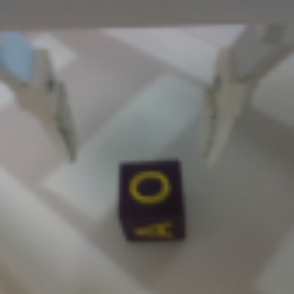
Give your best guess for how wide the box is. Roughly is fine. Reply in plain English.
Around 30 mm across.
